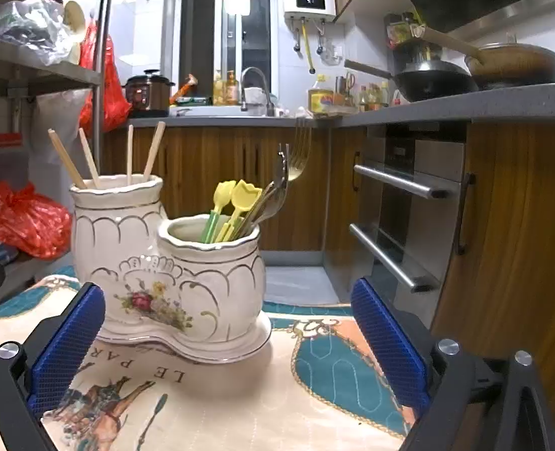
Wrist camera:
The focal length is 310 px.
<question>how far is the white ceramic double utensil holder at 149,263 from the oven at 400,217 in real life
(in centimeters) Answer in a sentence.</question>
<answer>The estimated distance from the white ceramic double utensil holder at 149,263 to the oven at 400,217 is 71.6 cm.</answer>
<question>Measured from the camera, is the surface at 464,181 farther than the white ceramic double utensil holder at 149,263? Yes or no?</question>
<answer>Yes.</answer>
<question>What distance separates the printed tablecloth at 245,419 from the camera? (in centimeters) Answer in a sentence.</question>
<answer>In camera coordinates, the printed tablecloth at 245,419 has a depth of 19.3 cm.</answer>
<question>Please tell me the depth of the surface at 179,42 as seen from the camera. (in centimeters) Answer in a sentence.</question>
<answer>In camera coordinates, the surface at 179,42 has a depth of 191.4 cm.</answer>
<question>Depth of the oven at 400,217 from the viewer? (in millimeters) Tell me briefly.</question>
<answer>The oven at 400,217 sits 791 mm from the camera.</answer>
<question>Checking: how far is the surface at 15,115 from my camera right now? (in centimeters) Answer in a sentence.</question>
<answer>Looking through the camera, the surface at 15,115 is about 69.6 cm away.</answer>
